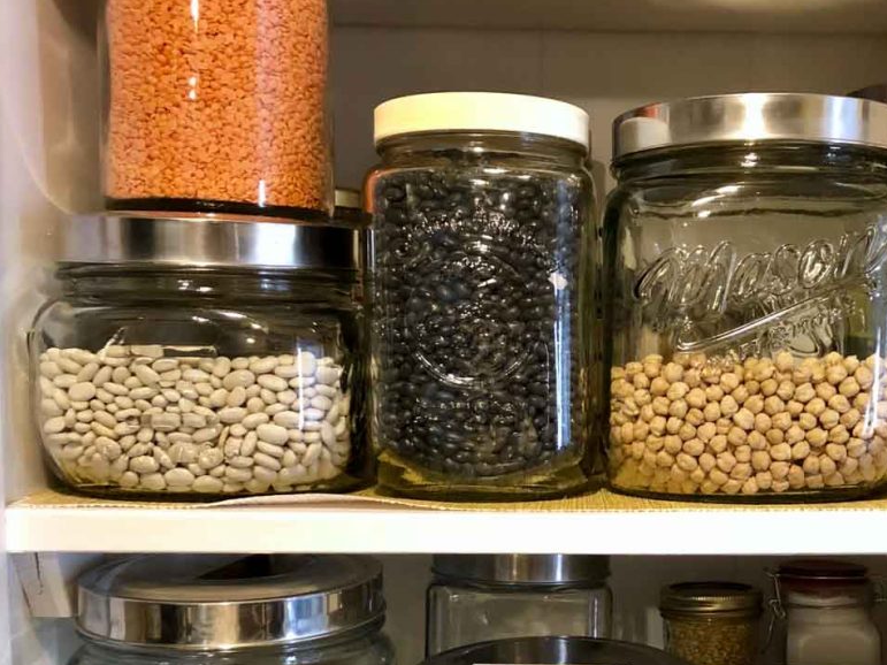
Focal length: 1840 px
<question>Estimate the glass jar of black beans near column 482, row 297's real width, not how big it looks in the image.</question>
<answer>It's about 10.3 cm across.</answer>
<question>How long is the glass jar of black beans near column 482, row 297, as best you can tell?</question>
<answer>Around 18.6 cm, longest side.</answer>
<question>Estimate how far from the lens the tall plastic container of red lentils near column 214, row 20 is.</question>
<answer>Somewhere near 83.3 cm.</answer>
<question>please estimate depth for the glass jar of black beans near column 482, row 297</question>
<answer>It's 83.6 cm away.</answer>
